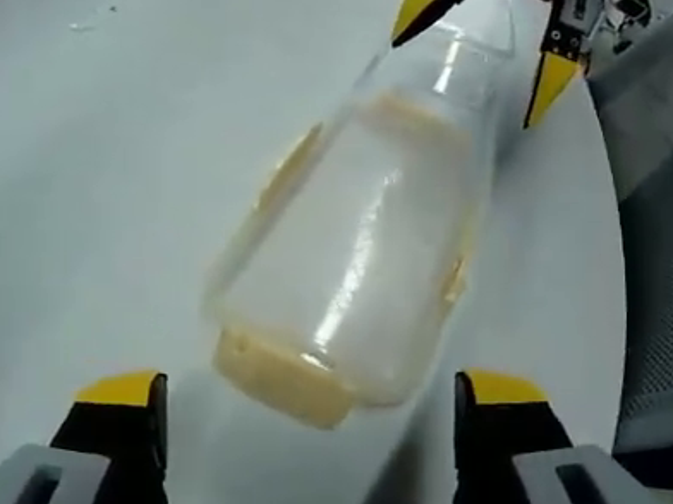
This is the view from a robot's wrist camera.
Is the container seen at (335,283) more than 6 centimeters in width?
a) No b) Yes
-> b
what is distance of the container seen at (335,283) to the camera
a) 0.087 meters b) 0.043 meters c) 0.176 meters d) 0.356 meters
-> c
